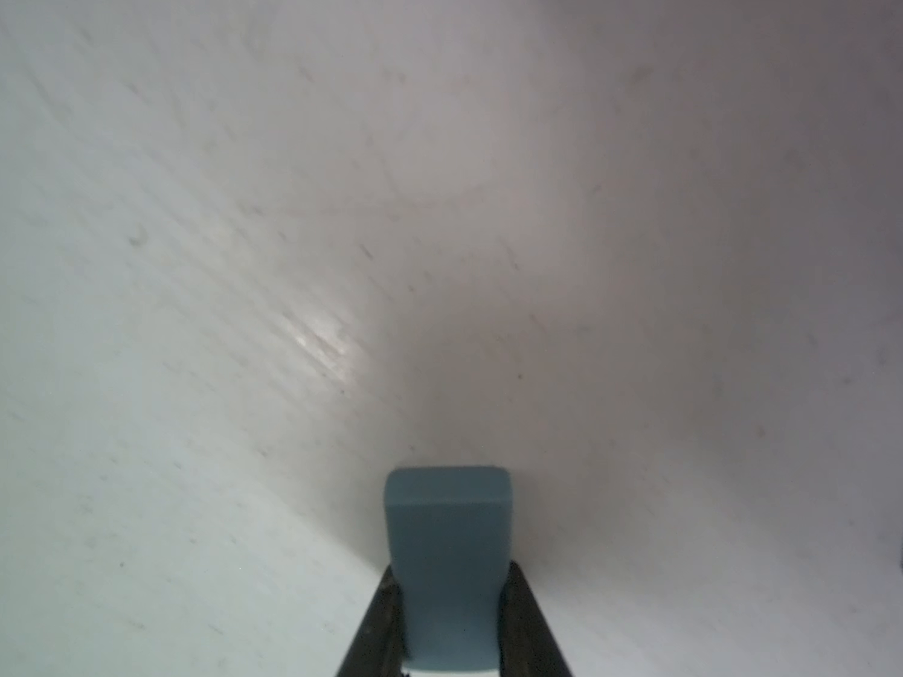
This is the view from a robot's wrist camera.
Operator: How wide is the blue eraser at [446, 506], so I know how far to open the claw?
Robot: 2.4 cm
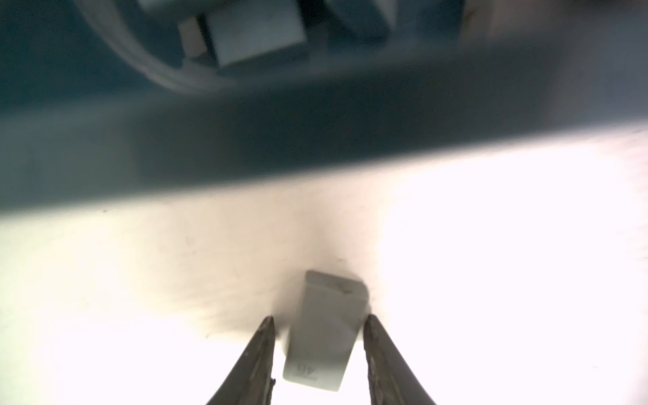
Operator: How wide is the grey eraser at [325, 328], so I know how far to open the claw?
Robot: 2.3 cm
